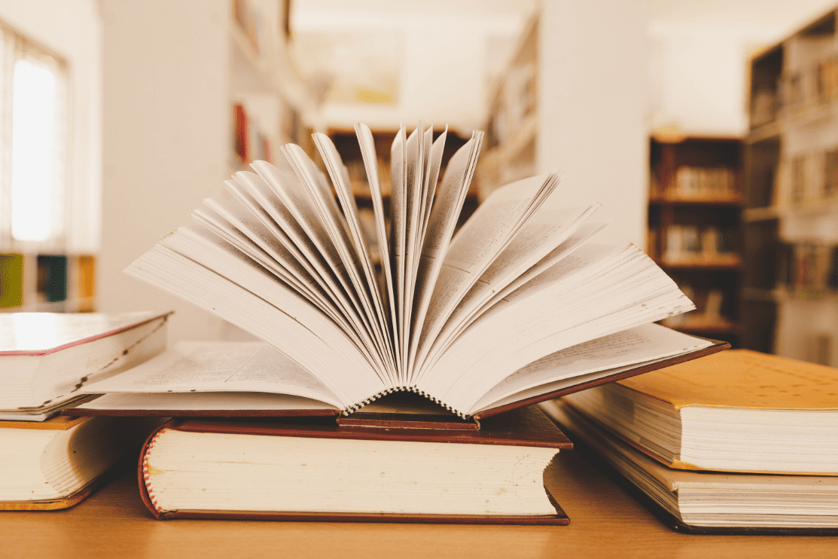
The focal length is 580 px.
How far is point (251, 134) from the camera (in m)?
1.878
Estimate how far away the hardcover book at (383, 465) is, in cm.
35.1
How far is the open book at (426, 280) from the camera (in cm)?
36.1
